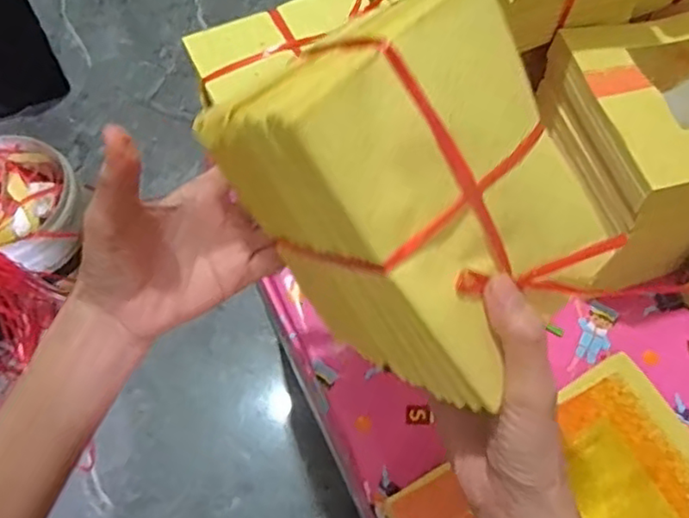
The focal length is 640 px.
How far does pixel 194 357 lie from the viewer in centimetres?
128.7

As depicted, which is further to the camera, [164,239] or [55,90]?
[55,90]

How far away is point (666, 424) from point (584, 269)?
26.3 cm

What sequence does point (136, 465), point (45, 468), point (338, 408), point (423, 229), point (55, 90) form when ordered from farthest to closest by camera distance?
point (55, 90)
point (136, 465)
point (338, 408)
point (45, 468)
point (423, 229)

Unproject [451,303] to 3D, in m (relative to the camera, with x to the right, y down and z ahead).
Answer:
(0.048, 0.019, 0.285)

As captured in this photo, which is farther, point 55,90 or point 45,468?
point 55,90

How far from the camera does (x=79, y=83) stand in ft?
5.142

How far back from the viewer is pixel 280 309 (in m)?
0.583

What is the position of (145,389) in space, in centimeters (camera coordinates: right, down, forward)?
(-38.2, 24.5, 126.8)

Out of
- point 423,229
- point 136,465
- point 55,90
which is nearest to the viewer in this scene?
point 423,229

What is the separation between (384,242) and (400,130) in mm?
47

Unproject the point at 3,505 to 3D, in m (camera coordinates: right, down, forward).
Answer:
(-0.184, 0.131, 0.364)

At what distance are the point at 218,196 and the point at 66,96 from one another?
1.358 meters

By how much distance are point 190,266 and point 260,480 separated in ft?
3.050

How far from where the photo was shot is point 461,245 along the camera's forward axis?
284 mm

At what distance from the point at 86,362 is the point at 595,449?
366 millimetres

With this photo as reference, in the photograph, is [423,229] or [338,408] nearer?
[423,229]

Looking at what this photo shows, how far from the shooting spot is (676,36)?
1.721 ft

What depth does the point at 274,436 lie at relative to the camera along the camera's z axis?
1244 millimetres

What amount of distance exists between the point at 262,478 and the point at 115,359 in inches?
36.02

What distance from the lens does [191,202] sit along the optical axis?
1.229 ft

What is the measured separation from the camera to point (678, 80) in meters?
0.498

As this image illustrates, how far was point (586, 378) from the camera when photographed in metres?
0.520
